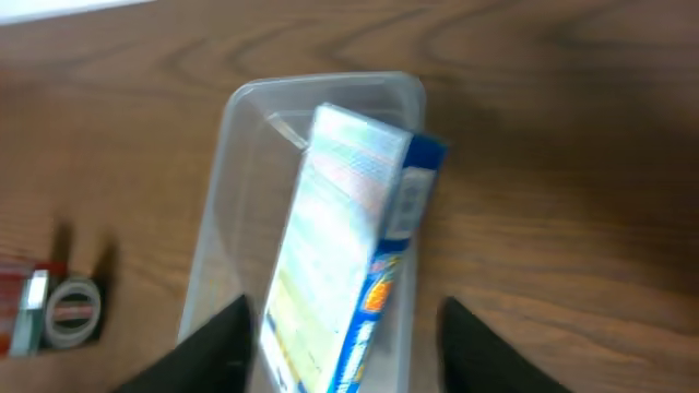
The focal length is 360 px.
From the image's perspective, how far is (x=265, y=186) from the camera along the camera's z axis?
1.094 feet

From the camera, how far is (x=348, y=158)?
0.672ft

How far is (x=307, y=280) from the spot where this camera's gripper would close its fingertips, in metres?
0.13

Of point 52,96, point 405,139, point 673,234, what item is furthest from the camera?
point 52,96

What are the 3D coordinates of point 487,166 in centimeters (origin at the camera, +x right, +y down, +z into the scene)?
(11.2, -2.3, 28.0)

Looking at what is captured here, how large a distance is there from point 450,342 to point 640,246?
9.13 inches

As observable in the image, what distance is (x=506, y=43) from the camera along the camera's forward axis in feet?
0.98

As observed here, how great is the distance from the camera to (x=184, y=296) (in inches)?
12.91

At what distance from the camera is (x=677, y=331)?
0.728ft

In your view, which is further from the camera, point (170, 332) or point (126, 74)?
point (126, 74)

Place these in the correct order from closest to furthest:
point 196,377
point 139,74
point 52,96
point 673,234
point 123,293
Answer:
point 196,377 < point 673,234 < point 123,293 < point 139,74 < point 52,96

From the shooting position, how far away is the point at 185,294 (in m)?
0.33

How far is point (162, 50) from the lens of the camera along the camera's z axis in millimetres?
418

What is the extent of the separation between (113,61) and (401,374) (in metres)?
0.48

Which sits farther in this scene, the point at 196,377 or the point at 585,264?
the point at 585,264

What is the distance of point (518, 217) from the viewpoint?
0.26m

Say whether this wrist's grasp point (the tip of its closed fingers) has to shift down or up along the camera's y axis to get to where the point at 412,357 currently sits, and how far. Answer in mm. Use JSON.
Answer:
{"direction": "down", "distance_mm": 85}

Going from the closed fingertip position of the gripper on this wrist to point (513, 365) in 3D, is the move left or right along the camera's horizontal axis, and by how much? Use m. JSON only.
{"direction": "right", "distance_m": 0.029}

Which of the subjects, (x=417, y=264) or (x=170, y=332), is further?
(x=170, y=332)

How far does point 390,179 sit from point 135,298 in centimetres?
29.9

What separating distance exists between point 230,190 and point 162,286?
17.4cm

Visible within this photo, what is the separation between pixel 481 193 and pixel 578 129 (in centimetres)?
8.7

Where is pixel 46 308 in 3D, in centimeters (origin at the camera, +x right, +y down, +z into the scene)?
(-24.9, 9.4, 29.2)

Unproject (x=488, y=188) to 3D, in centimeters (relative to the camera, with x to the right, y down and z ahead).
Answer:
(11.1, -0.5, 27.5)

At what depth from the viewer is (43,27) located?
1.636 ft

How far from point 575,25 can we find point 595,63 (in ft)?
0.13

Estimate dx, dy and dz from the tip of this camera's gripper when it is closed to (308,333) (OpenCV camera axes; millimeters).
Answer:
(-23, 49, 120)
